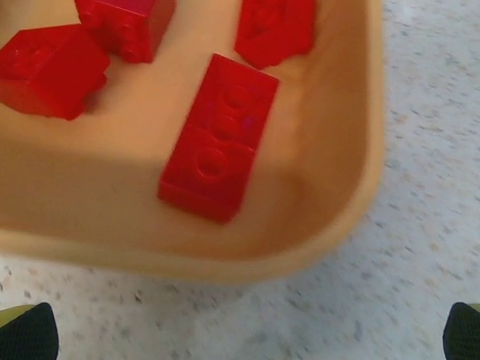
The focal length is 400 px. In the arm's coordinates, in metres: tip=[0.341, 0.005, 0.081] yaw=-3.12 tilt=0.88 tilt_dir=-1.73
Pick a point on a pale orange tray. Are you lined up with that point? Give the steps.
Pale orange tray: pixel (345, 183)
Where the gripper would land if it went straight down: (210, 334)
Offset right in the image: about 0.036 m
Offset up in the image: about 0.045 m
Image right, in the arm's axes = (cos(yaw), sin(yaw)) = (cos(-3.12), sin(-3.12)) = (-1.000, -0.022)
Image up, in the arm's axes = (-sin(yaw), cos(yaw)) = (0.022, -1.000)
Move = offset right * image right + offset up * image up = 0.036 * (-1.000, -0.022) + 0.045 * (0.022, -1.000) = (-0.035, -0.046) m
New position = tip + move = (0.341, 0.005) + (-0.035, -0.046) = (0.306, -0.041) m
Distance to move = sqrt((-0.035)^2 + (-0.046)^2) = 0.058 m
Lined up (within 0.02 m)? 0.058 >= 0.02, so no
